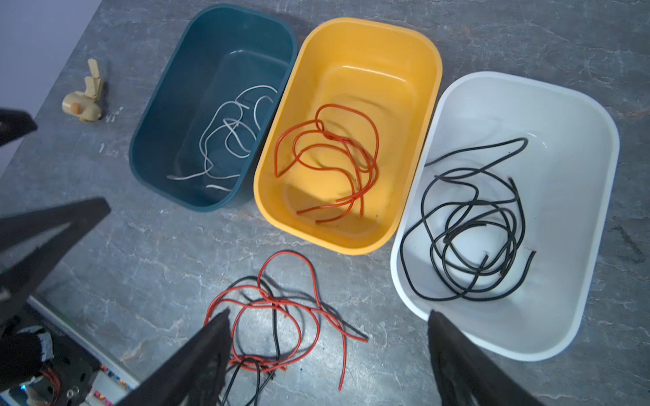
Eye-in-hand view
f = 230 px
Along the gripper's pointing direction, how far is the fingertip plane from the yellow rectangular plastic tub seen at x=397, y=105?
264 millimetres
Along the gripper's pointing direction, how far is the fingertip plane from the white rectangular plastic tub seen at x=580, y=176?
150 millimetres
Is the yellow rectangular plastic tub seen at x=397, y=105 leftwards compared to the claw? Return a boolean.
false
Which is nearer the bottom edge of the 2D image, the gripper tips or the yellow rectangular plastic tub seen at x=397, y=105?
the gripper tips
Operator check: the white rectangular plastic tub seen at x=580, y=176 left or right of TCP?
right
